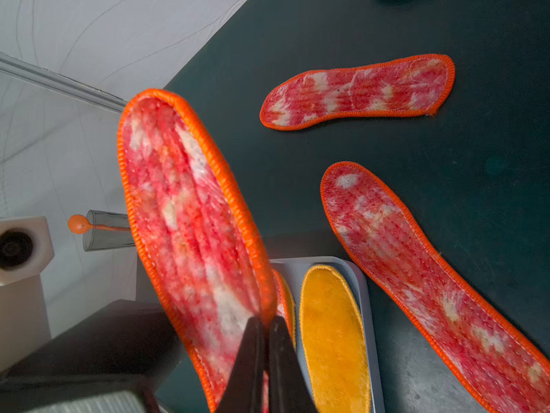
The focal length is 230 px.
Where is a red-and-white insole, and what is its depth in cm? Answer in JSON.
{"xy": [499, 366], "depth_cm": 17.1}
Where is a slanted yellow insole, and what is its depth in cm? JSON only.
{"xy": [330, 317], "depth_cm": 24.9}
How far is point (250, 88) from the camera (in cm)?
40.7
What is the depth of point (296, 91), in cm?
32.7
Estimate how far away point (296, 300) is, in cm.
28.8
